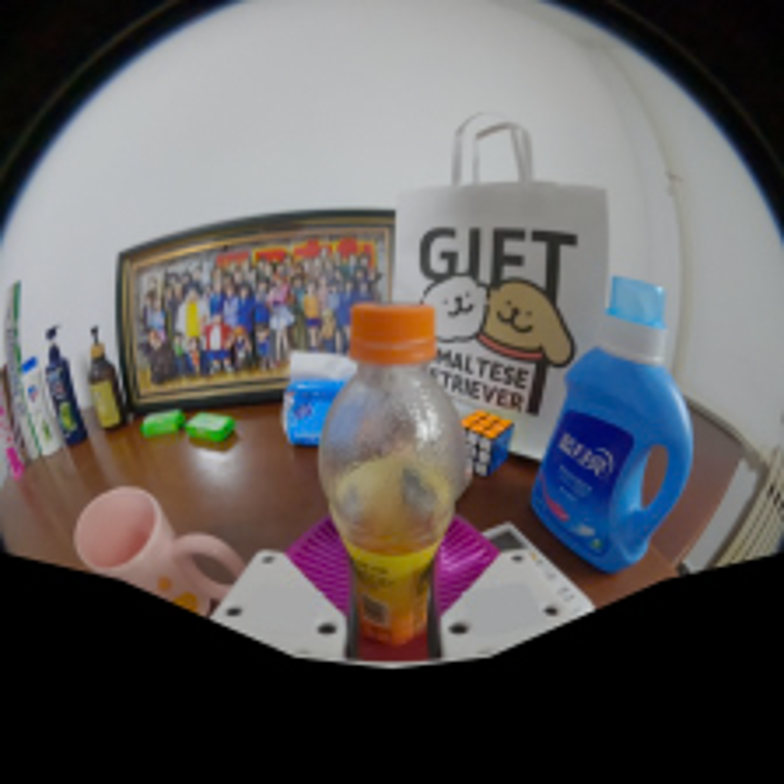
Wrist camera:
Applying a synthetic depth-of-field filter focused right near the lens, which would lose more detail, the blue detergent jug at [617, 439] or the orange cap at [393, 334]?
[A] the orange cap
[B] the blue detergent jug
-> [B] the blue detergent jug
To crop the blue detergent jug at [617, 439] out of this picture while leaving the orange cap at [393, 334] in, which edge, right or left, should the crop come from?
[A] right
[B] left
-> [A] right
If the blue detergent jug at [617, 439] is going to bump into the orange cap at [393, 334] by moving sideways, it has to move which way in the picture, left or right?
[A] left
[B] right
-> [A] left
